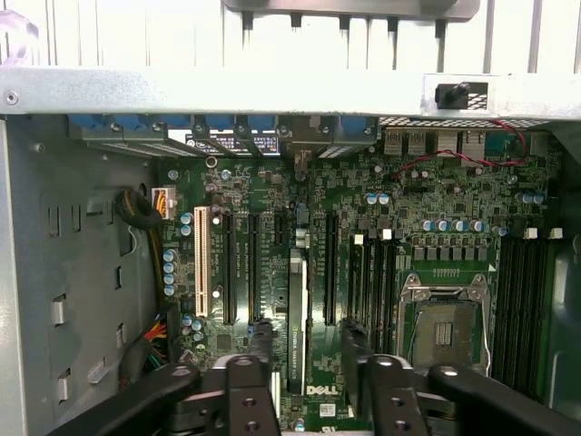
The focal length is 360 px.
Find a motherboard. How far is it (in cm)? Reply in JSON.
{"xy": [382, 241], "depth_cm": 27.8}
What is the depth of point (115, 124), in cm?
17.0
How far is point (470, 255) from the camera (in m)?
0.284
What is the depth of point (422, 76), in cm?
13.1
